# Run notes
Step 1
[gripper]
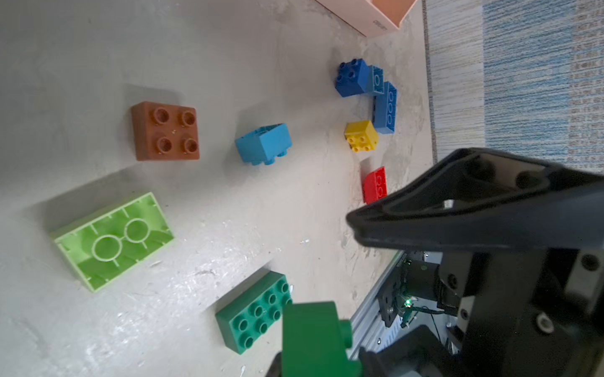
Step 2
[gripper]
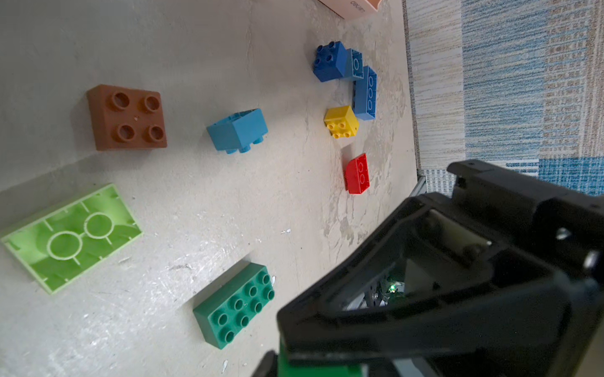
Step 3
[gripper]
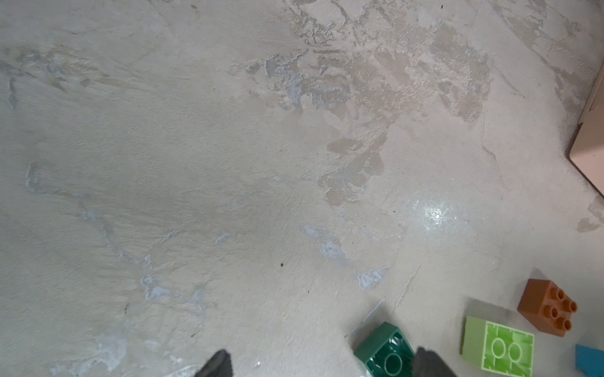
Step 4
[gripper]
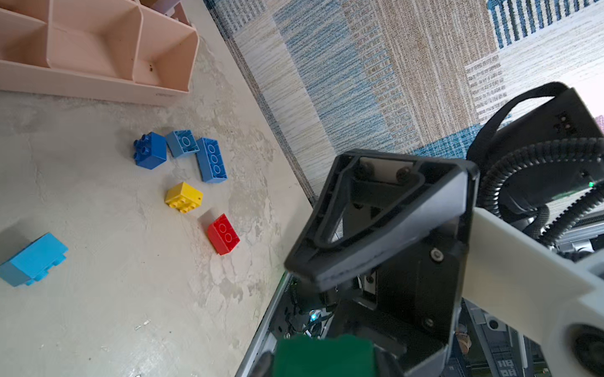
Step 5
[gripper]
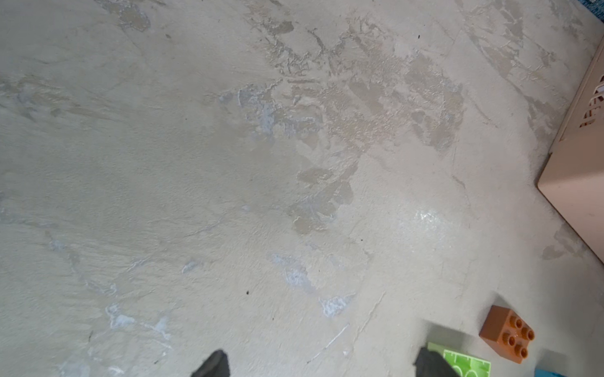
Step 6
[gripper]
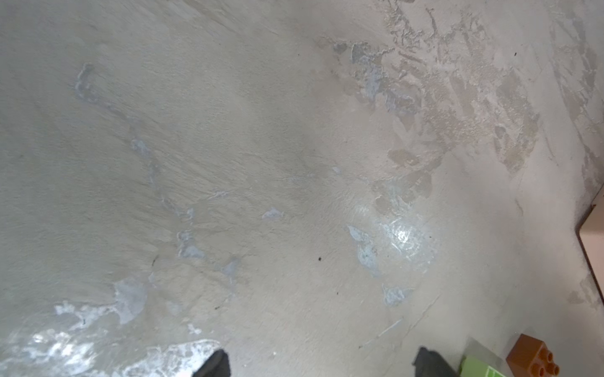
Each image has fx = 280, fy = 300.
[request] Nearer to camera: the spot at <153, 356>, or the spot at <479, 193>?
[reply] the spot at <153, 356>
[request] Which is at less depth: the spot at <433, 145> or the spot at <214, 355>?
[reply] the spot at <214, 355>
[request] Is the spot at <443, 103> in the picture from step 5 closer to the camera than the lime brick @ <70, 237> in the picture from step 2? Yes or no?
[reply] no
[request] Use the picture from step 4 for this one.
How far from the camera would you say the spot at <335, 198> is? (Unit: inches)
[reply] 5.2 in
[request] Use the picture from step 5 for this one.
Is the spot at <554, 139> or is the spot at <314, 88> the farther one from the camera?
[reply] the spot at <554, 139>
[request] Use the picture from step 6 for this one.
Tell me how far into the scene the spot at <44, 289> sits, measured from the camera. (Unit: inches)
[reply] 5.1 in
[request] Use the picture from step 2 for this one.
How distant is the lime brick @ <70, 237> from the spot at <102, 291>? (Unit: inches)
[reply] 1.6 in
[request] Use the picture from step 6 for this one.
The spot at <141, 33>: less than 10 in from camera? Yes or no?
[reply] yes
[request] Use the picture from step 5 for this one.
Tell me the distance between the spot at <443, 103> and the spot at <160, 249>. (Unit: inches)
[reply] 10.4 in
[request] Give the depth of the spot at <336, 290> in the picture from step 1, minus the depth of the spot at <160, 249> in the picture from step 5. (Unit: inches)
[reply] 6.0 in
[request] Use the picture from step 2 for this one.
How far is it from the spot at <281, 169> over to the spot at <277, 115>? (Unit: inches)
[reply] 1.9 in
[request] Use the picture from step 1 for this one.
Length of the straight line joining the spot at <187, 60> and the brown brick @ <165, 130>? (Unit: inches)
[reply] 2.2 in
